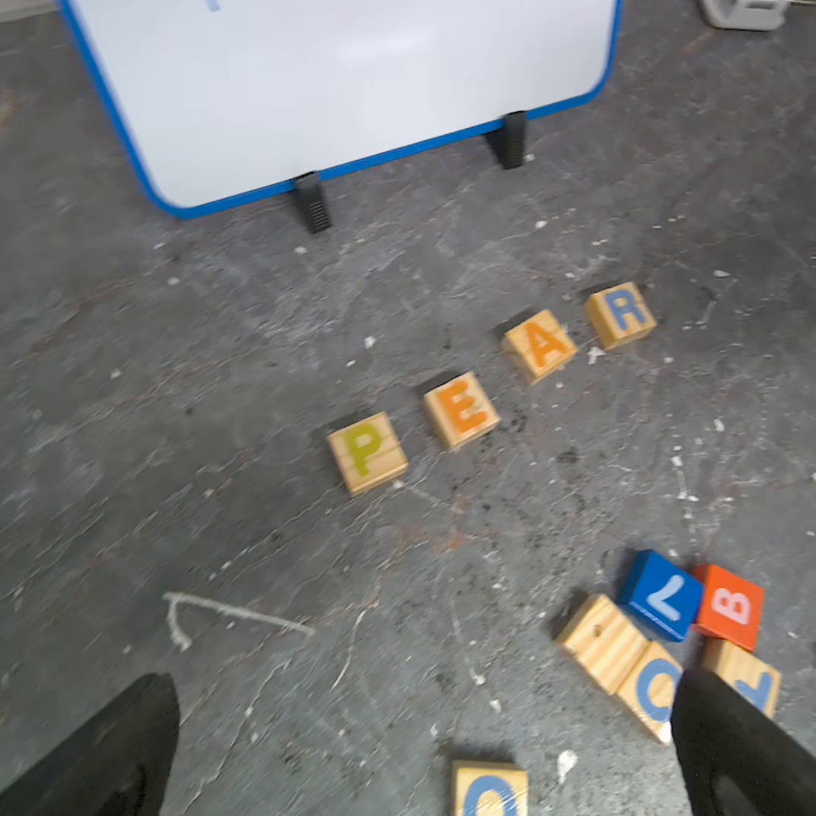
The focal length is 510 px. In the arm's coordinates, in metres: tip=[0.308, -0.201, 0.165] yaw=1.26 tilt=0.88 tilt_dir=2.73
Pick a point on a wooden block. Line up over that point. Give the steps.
Wooden block: at (367, 447)
Spot straight below the gripper: (386, 675)
Gap right in the picture ~ -0.012 m
Gap up in the picture ~ 0.097 m
Picture right, in the arm's axes = (cos(yaw), sin(yaw)) = (cos(1.26), sin(1.26)) = (0.306, 0.952)
Picture up, in the arm's axes = (-sin(yaw), cos(yaw)) = (-0.952, 0.306)
Move = gap right * picture right + gap up * picture up = -0.012 * (0.306, 0.952) + 0.097 * (-0.952, 0.306) = (-0.096, 0.018) m
Target = tip + move = (0.308, -0.201) + (-0.096, 0.018) = (0.212, -0.183) m
Length of the move = sqrt((-0.096)**2 + 0.018**2) = 0.098 m
Lined up already (within 0.02 m)? 0.098 >= 0.02, so no
